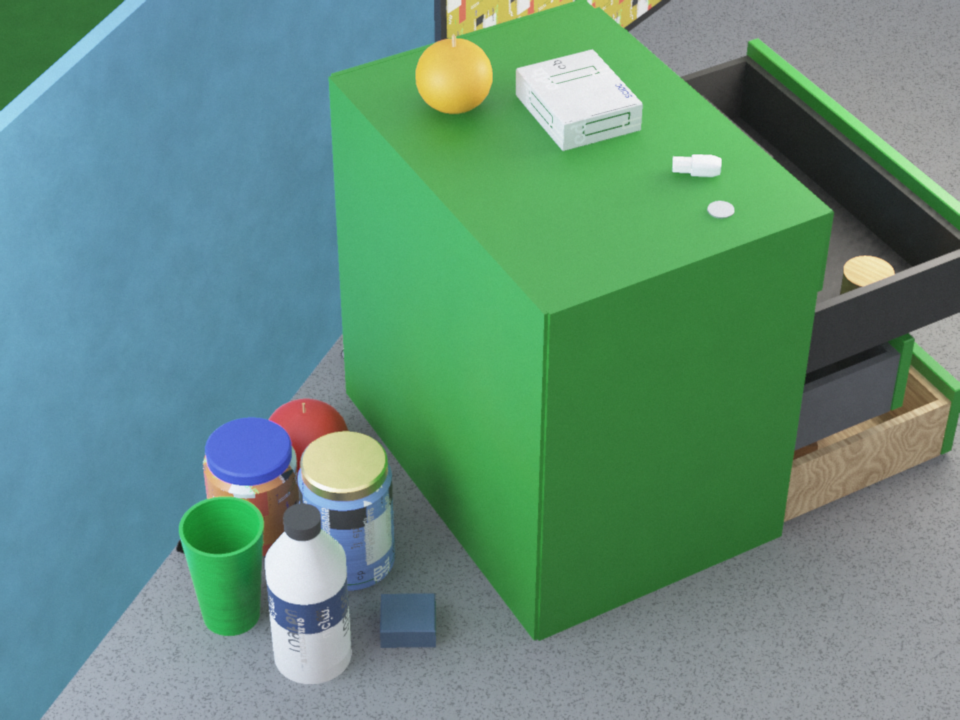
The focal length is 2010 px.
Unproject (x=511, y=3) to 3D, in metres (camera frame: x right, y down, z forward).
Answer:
(0.031, -0.353, 1.990)

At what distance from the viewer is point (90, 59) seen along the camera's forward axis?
2126 mm

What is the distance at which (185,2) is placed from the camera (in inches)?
89.68

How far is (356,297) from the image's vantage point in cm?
183.8

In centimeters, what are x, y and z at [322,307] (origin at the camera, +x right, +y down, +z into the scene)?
(-22.6, -7.5, 288.7)

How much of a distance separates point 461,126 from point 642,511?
0.35 m

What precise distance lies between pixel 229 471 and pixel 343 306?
229 millimetres

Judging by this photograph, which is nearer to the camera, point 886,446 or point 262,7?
point 886,446

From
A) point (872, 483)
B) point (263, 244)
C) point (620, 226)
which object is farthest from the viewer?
point (263, 244)

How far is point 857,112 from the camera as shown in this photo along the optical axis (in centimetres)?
232.2

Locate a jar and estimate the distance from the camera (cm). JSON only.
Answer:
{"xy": [352, 501], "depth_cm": 169.1}

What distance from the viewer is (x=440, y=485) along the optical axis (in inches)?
70.96

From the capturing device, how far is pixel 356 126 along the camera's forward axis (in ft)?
5.56

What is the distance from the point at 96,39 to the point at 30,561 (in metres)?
0.61

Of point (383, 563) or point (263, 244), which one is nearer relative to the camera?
point (383, 563)

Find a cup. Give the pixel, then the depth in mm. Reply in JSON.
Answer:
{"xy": [225, 574], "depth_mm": 1661}

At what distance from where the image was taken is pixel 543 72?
1673mm

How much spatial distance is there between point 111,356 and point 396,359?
659mm

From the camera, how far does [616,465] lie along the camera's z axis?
162.8 cm
